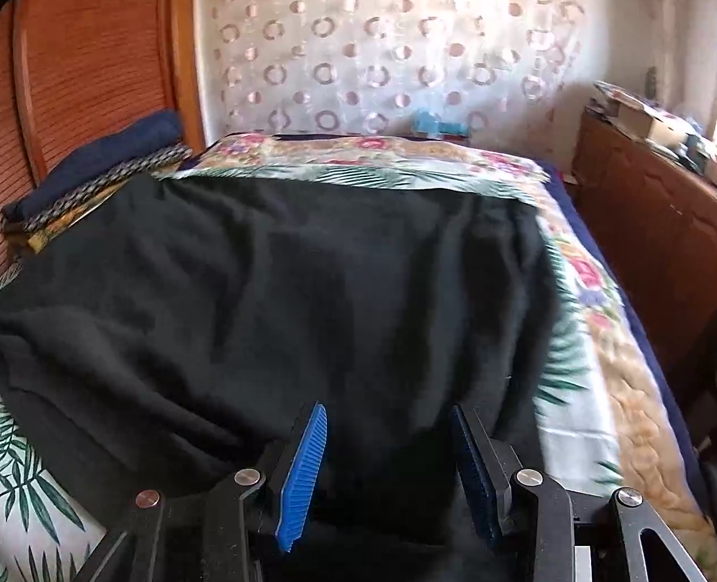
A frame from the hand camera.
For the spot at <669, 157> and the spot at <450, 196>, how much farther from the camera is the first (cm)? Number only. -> 67.4
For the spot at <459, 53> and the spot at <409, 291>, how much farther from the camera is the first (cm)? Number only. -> 139.0
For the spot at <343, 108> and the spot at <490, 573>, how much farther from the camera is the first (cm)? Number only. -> 183.4
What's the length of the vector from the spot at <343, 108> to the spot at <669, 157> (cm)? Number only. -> 177.7
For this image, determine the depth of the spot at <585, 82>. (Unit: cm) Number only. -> 147.4
